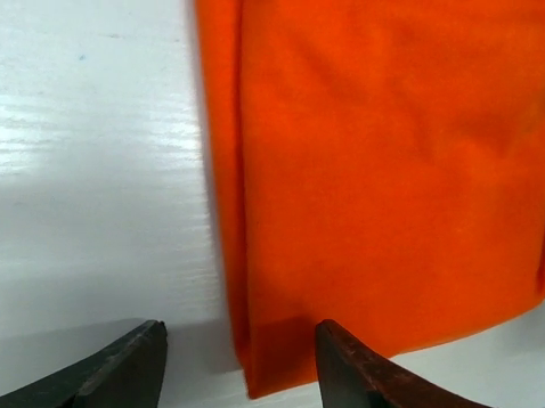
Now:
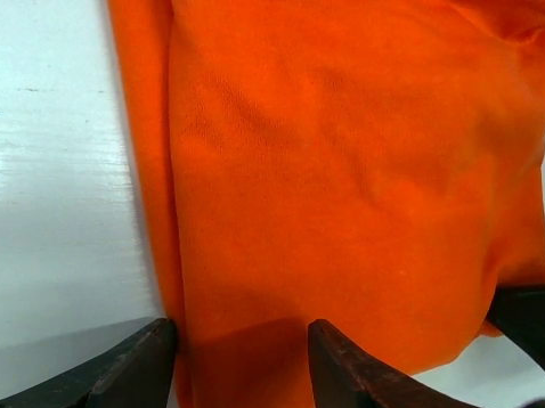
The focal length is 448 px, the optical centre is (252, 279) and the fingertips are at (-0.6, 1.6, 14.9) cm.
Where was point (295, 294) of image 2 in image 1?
[355, 250]
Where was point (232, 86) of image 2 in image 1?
[302, 35]
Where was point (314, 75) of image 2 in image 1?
[384, 27]
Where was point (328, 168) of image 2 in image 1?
[391, 123]
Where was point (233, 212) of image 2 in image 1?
[298, 166]
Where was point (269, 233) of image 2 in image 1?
[330, 186]
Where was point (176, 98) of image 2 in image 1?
[248, 46]
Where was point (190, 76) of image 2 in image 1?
[263, 24]
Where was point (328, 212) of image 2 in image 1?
[388, 168]
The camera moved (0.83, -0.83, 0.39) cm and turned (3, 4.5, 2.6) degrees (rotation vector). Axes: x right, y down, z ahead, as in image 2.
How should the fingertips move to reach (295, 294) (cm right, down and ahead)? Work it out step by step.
Match in image 1: (355, 250)
Lens distortion: small
Without the rotation = (355, 250) rotated by (-3, -4.5, -2.6) degrees = (317, 270)
Shift in y = 270 − 294 = -24 px
Pixels from centre = 270 − 279 = -9 px
Depth = (focal length × move down − pixels from centre × move ahead) / shift = (448 × (-0.83) − (-9) × 0.39) / (-24) = (-371.84 − (-3.51)) / (-24) = -368.33 / (-24) = 15.3 cm
Right of the camera = (x − centre x) × depth / focal length = (295 − 252) × 15.3 / 448 = 1.5 cm
Down from the camera = (y − centre y) × depth / focal length = (294 − 279) × 15.3 / 448 = 0.5 cm
Offset = (right, down, depth) − fingertips = (1.5, 0.5, 15.3) − (-0.6, 1.6, 14.9) = (2.1, -1.1, 0.4) cm
Between the fingers? maybe
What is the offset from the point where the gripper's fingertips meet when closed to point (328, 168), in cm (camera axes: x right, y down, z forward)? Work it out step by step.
Match in image 1: (391, 123)
Lens distortion: small
Without the rotation = (391, 123) rotated by (-3, -4.5, -2.6) degrees = (345, 147)
Shift in y = 147 − 168 = -21 px
Pixels from centre = 147 − 279 = -132 px
Depth = (focal length × move down − pixels from centre × move ahead) / shift = (448 × (-0.83) − (-132) × 0.39) / (-21) = (-371.84 − (-51.48)) / (-21) = -320.36 / (-21) = 15.3 cm
Right of the camera = (x − centre x) × depth / focal length = (328 − 252) × 15.3 / 448 = 2.6 cm
Down from the camera = (y − centre y) × depth / focal length = (168 − 279) × 15.3 / 448 = -3.8 cm
Offset = (right, down, depth) − fingertips = (2.6, -3.8, 15.3) − (-0.6, 1.6, 14.9) = (3.2, -5.4, 0.4) cm
Between the fingers? no
